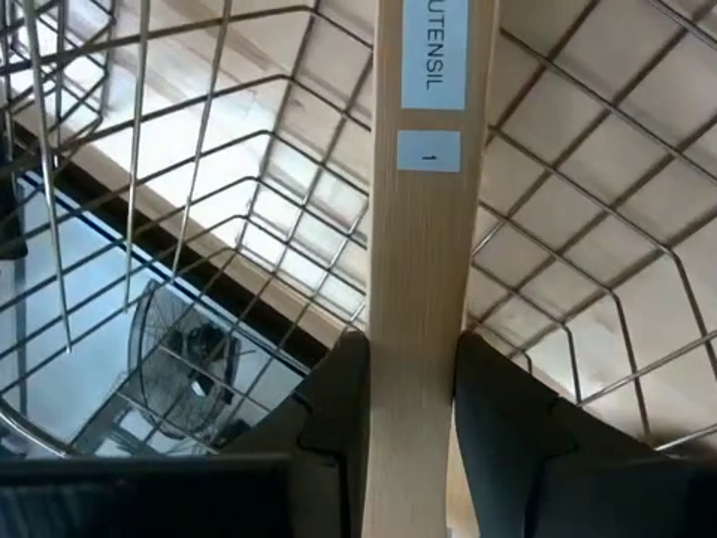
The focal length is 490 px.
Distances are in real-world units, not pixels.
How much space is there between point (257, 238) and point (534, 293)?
15.0 cm

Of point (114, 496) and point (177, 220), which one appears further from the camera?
point (177, 220)

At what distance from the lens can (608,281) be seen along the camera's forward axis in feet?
0.661

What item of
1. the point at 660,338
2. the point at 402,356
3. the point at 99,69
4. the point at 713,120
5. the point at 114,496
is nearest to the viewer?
the point at 114,496

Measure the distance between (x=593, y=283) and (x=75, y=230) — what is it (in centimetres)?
29.1

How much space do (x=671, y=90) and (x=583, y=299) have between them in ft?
0.317

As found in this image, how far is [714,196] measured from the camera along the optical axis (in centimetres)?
16.2

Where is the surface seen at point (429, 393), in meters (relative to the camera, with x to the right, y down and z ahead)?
(0.015, 0.026, 0.098)

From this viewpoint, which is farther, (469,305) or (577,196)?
(469,305)

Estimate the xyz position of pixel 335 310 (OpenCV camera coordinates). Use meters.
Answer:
(-0.014, 0.025, 0.291)

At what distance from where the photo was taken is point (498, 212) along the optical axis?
0.202 m

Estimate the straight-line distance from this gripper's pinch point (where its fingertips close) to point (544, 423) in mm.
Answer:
45

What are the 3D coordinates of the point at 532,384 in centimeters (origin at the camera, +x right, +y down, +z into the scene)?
(2.8, 1.8, 7.5)

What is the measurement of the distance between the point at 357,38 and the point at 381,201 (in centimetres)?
11.2

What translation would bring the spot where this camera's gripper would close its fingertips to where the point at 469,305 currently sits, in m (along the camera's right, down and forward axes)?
(0.042, -0.001, 0.135)

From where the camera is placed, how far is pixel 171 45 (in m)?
0.213

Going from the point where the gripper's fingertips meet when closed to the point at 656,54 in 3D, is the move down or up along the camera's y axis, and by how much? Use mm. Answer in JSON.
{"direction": "up", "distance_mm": 85}

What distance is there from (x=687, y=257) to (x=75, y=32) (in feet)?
0.936

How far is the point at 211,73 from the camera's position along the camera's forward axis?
19.6 cm

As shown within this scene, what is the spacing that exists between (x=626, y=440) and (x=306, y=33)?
6.88 inches

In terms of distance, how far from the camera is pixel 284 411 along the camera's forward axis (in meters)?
0.068

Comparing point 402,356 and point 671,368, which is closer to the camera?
point 402,356

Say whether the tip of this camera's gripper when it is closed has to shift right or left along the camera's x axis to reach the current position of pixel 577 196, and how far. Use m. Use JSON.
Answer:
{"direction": "right", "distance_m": 0.070}

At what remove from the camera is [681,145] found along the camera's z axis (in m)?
0.156

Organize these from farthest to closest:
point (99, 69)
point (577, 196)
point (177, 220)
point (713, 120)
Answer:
point (177, 220)
point (99, 69)
point (577, 196)
point (713, 120)

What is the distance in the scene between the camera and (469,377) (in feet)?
0.300

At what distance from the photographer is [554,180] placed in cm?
18.2
